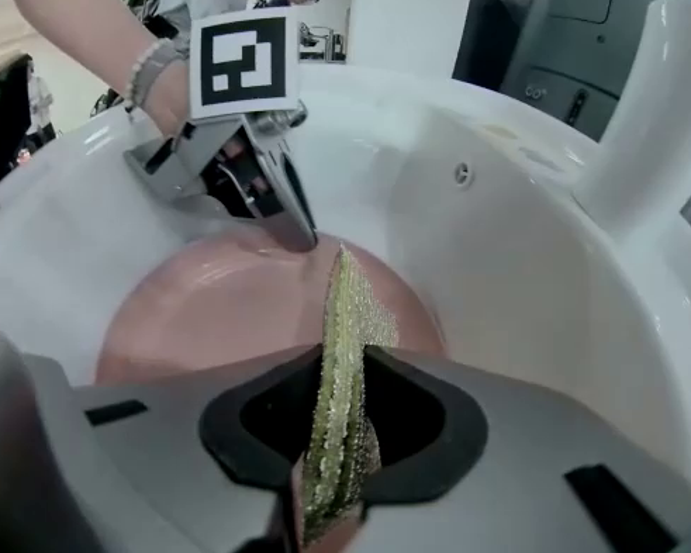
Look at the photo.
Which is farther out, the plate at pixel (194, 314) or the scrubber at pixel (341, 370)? It's the plate.
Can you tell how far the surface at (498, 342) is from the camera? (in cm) It's about 10.2 centimeters away.
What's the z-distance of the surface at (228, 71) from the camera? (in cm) I'd estimate 7.8 centimeters.
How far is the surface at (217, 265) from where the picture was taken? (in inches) Somewhere near 7.2 inches.
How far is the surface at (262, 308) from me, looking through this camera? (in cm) Estimated at 18.1 centimeters.
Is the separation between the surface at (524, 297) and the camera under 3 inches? Nope
